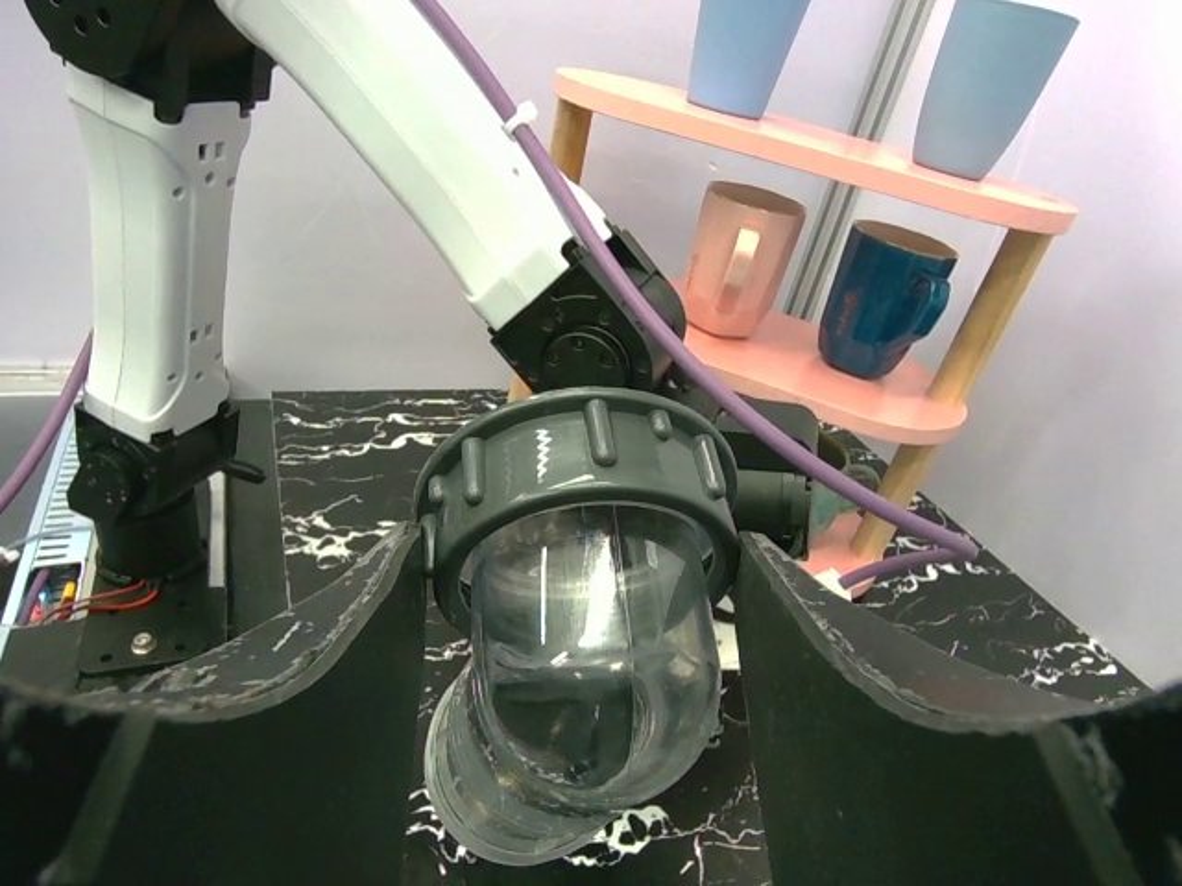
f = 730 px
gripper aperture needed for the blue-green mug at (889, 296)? 8.5 cm.
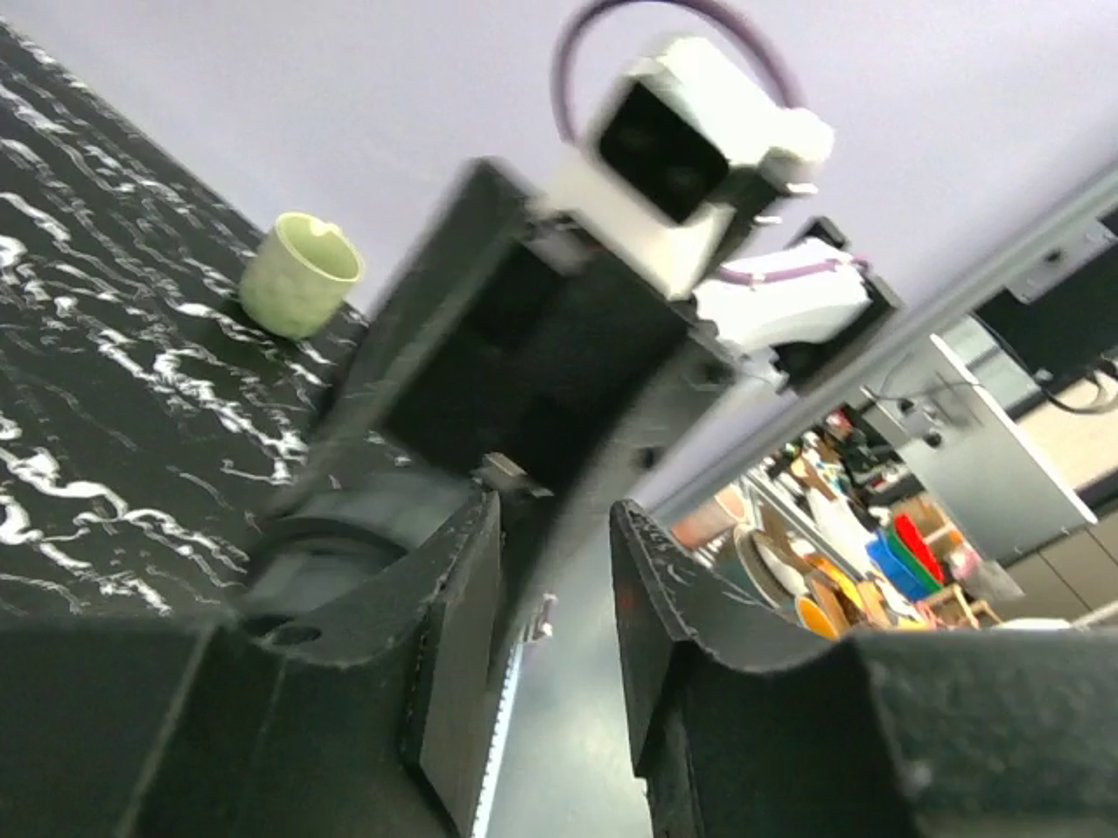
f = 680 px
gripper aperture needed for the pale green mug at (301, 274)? 8.5 cm.
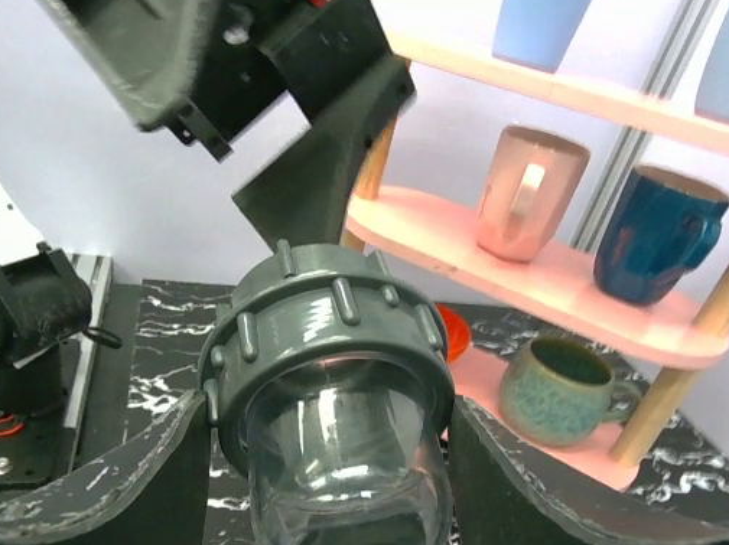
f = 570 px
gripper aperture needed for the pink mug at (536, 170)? 7.3 cm.
